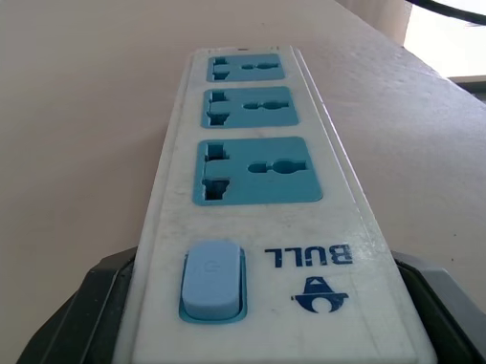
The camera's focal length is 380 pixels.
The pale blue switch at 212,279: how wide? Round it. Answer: Maybe 1 cm.
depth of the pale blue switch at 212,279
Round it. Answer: The camera is 7 cm from the pale blue switch at 212,279.
